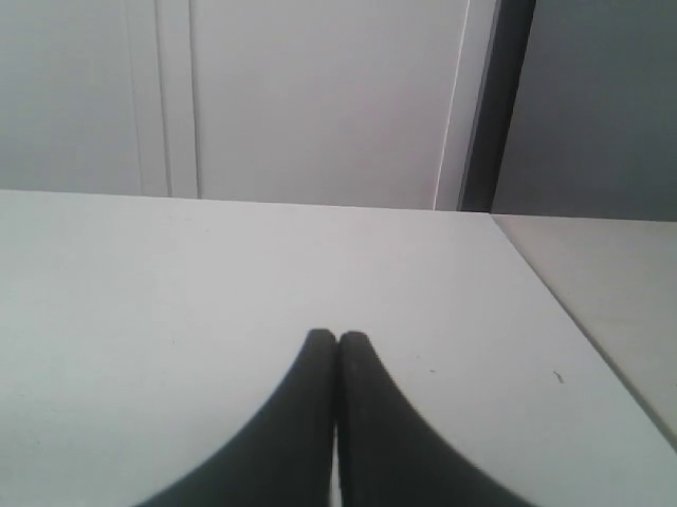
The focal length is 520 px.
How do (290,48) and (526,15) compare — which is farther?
(290,48)

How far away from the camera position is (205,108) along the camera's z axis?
1106 mm

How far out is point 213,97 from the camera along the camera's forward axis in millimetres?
1096

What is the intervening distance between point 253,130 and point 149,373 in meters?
0.79

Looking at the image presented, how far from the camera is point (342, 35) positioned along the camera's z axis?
103.3cm

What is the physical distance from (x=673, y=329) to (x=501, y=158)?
1.956 ft

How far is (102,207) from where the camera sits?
68.7 cm

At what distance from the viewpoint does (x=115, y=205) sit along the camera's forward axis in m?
0.70

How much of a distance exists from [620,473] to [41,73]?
1.18 metres

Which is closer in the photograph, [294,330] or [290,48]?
[294,330]

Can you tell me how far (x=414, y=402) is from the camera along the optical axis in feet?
1.29

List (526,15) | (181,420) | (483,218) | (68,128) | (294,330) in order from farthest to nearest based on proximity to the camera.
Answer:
(68,128) > (526,15) > (483,218) > (294,330) > (181,420)

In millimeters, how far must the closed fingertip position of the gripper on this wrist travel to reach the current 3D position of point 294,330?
353

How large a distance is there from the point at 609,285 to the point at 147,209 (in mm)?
568

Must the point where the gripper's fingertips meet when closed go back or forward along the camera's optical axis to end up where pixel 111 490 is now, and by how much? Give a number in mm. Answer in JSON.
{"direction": "forward", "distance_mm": 193}

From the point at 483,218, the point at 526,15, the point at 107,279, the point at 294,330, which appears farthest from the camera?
the point at 526,15

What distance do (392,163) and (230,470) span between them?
1.09 m

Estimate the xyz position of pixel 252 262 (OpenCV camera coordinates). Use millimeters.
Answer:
(-94, 34, 576)

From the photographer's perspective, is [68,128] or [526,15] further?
[68,128]

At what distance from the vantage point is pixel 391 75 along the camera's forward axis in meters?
1.06

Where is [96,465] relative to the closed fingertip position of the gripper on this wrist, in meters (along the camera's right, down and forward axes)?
(-0.149, 0.114, 0.209)

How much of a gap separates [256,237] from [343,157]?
539 millimetres

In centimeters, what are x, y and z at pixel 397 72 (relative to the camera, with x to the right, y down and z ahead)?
(12.2, -32.1, 105.4)

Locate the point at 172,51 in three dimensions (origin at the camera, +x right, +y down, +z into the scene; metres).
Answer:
(-0.331, -0.365, 1.062)

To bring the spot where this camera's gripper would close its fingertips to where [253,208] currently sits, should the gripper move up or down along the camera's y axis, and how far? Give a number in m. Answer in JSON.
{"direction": "up", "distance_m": 0.063}

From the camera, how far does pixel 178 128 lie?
3.689ft

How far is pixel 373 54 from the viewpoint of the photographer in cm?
104.3
